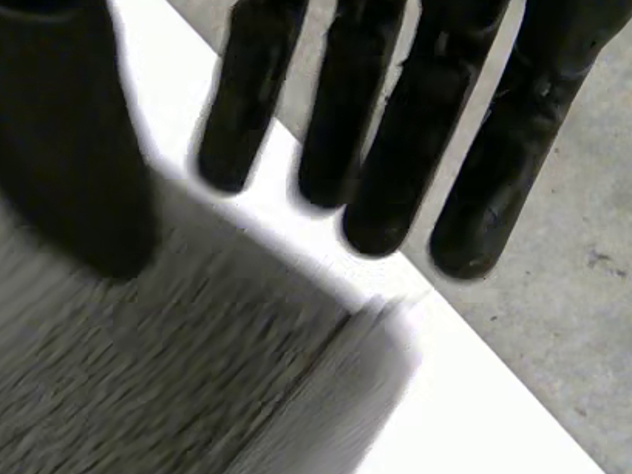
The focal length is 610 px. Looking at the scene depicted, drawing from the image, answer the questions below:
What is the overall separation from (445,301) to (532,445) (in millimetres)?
125

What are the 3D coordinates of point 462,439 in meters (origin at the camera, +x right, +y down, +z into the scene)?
(0.095, 0.132, 0.395)

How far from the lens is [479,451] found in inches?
15.64

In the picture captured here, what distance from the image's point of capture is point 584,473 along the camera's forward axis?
452 mm

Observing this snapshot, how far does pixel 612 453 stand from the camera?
0.467 meters

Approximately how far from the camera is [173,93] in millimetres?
447

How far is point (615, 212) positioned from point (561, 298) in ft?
0.241

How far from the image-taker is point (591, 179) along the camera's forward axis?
0.451 metres

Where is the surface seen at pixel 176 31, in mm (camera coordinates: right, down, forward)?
(-120, -176, 527)

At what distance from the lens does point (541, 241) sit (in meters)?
0.469

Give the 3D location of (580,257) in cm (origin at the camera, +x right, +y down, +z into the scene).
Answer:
(19.5, 1.5, 46.0)

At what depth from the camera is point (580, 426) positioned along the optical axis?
47.3 centimetres

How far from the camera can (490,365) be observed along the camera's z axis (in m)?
0.473

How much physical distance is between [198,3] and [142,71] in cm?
15.4

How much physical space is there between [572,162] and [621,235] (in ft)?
0.205

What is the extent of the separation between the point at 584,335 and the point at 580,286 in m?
0.038

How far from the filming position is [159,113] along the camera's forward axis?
0.418 metres
